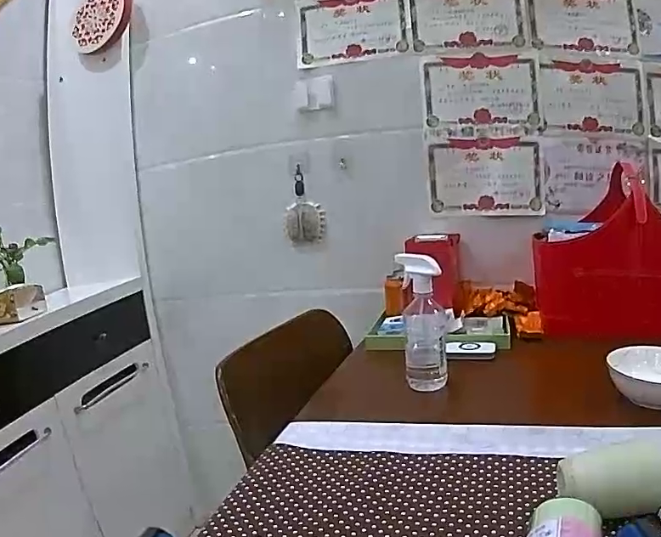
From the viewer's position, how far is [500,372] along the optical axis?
2.821ft

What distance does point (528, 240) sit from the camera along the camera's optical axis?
1202 millimetres

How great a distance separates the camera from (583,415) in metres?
0.658

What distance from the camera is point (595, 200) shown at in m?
1.138

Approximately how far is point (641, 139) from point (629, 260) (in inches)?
13.93

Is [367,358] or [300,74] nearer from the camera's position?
[367,358]

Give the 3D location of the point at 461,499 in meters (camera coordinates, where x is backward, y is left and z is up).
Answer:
(-0.502, -0.138, -0.242)

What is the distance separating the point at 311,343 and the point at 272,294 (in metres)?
0.399

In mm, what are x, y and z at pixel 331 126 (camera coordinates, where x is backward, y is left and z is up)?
(-1304, 3, 365)

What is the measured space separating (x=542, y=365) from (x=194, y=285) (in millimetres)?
1007

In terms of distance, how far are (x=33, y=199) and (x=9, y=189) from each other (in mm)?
105

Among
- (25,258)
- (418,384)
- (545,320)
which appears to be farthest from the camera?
(25,258)

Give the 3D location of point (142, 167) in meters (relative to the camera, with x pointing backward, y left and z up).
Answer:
(-1.488, 0.563, 0.320)

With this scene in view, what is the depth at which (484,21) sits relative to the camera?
1.149m

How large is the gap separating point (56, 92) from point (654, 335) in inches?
72.02

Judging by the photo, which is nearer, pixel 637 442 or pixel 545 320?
pixel 637 442

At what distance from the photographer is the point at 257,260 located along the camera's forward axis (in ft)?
4.665

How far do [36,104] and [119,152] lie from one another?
0.397m

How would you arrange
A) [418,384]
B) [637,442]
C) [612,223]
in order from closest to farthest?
[637,442]
[418,384]
[612,223]

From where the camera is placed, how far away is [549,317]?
1.035 meters

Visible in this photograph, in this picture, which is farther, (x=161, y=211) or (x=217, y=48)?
(x=161, y=211)

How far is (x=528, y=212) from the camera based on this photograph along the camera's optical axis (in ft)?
3.911

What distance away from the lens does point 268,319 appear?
1.440 m
